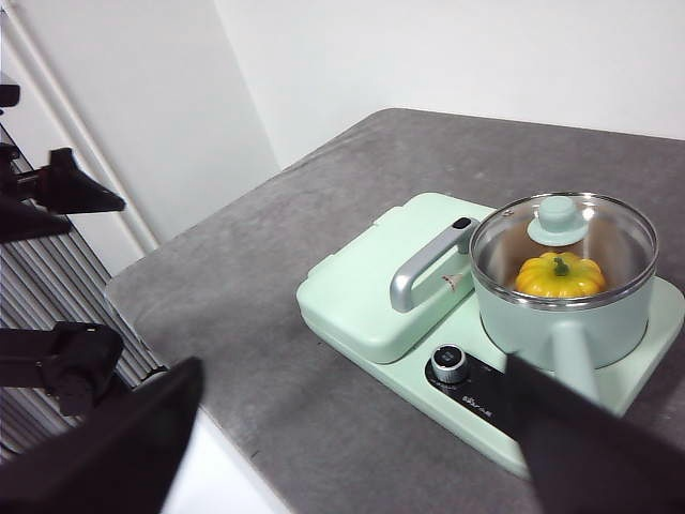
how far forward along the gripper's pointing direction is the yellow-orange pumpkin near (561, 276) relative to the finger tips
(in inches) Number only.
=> 12.5
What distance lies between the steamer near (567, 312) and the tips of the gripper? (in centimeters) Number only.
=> 32.5
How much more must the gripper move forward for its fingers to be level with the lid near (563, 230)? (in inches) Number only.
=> 11.8
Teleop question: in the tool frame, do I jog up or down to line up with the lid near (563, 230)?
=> down
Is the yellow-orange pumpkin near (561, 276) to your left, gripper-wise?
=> no
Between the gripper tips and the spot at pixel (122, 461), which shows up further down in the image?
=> the spot at pixel (122, 461)
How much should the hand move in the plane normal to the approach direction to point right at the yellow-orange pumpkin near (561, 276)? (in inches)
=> 7.8 to the right; 4.4 down
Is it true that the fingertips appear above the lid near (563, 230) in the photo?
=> no
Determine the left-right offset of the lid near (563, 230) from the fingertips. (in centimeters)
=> 18.6 to the right
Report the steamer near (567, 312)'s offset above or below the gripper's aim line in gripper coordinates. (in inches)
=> 4.5 down
